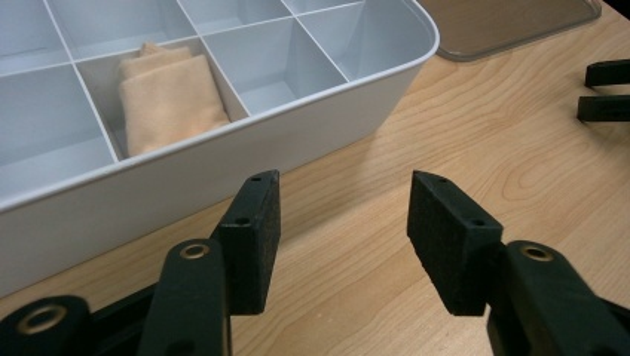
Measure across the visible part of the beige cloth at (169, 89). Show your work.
True size ≈ 4.5 cm
Edges: (123, 106), (212, 75)
Size in pixels = sqrt((212 - 123)^2 + (106 - 75)^2) = 94 px
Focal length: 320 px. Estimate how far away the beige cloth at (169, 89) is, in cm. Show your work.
Depth = focal length * true size / size in pixels = 320 * 4.5 / 94 = 15.3 cm
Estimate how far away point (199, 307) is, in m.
0.053
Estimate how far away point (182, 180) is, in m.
0.140
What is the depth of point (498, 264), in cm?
7.0
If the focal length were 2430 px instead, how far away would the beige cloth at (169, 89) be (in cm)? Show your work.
Depth = focal length * true size / size in pixels = 2430 * 4.5 / 94 = 116.3 cm
